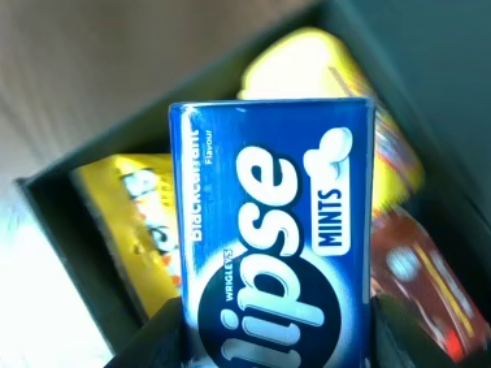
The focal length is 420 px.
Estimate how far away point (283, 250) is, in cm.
7.6
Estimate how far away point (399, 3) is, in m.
0.212
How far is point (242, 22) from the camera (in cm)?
28.6
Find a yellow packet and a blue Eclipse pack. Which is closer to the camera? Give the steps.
Yellow packet: pixel (126, 182), depth ≈ 23.7 cm
Blue Eclipse pack: pixel (273, 156), depth ≈ 7.5 cm
Depths: 7.5 < 23.7
Closer: blue Eclipse pack
